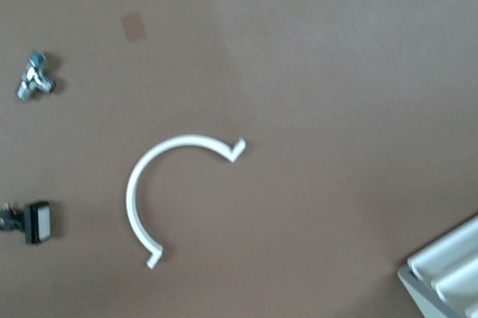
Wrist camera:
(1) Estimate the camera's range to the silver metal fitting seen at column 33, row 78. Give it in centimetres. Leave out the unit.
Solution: 51.3
